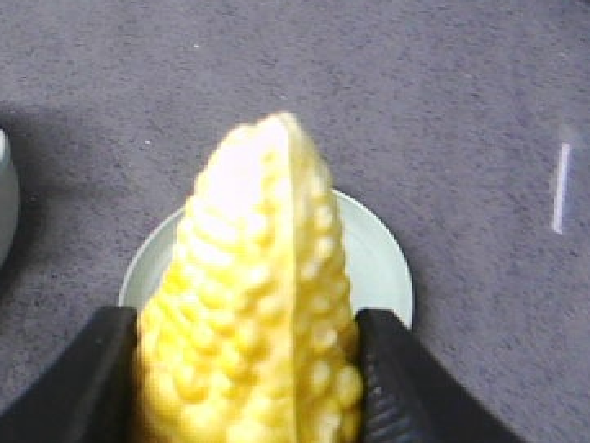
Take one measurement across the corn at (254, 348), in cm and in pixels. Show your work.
Physical size ≈ 2.9 cm
Edges: (138, 348), (355, 348)
Size in pixels = 355 - 138 = 217 px
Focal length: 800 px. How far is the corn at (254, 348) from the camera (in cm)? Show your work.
Depth = focal length * physical size / size in pixels = 800 * 2.9 / 217 = 10.7 cm
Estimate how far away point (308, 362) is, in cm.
10.1
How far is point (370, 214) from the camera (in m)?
0.550
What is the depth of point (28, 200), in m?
0.647
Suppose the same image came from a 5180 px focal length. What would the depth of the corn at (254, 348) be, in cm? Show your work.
Depth = focal length * physical size / size in pixels = 5180 * 2.9 / 217 = 69.2 cm
